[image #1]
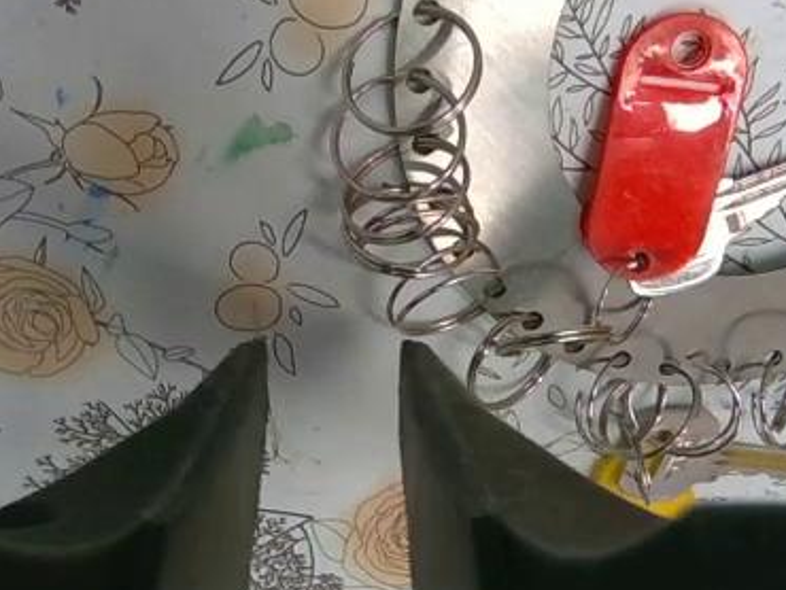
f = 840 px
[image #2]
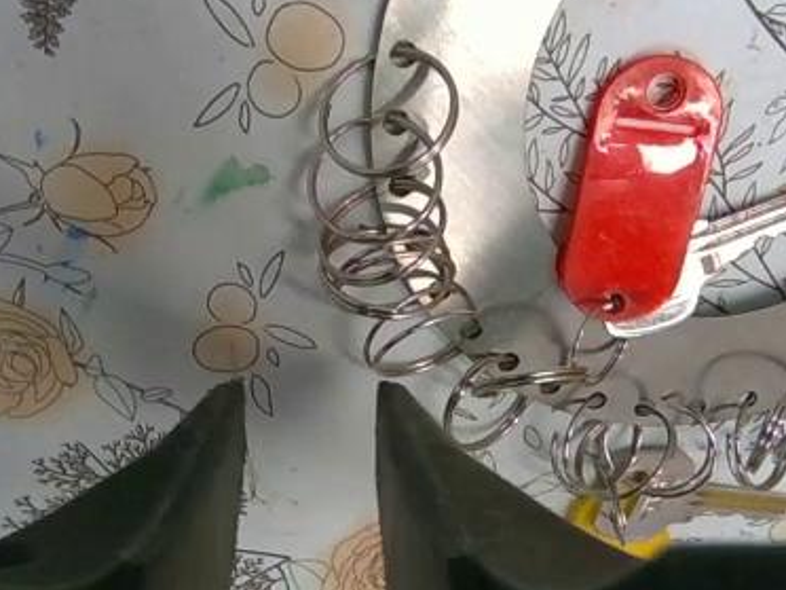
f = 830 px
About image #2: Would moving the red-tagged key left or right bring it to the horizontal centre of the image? left
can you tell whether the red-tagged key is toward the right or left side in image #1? right
